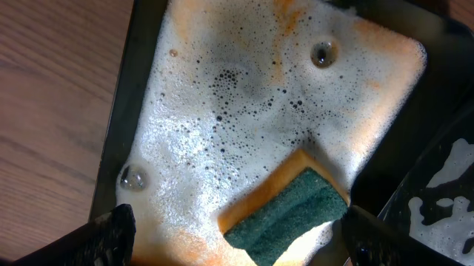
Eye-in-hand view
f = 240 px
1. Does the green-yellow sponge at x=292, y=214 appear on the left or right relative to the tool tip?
right
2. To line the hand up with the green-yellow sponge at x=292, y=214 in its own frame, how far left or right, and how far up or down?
right 1.6 inches and down 2.3 inches
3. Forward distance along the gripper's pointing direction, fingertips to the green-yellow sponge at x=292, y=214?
about 2.4 inches
